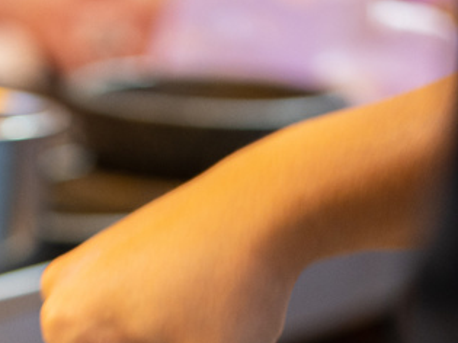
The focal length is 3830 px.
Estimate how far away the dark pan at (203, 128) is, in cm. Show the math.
Edges: (78, 72), (337, 111)
True size: about 15.9 cm
Apparent size = sqrt((337 - 78)^2 + (111 - 72)^2) = 262 px
Depth = focal length * true size / apparent size = 3830 * 15.9 / 262 = 232.4 cm
